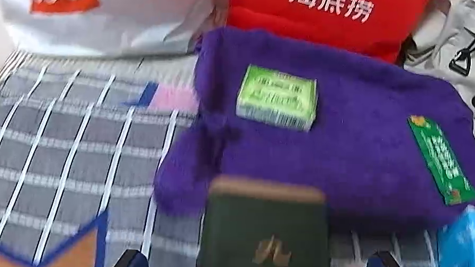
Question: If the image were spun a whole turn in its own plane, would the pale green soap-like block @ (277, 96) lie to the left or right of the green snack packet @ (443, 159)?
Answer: Left.

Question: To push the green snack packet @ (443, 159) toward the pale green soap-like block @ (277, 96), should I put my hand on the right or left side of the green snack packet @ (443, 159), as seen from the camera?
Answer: Right.

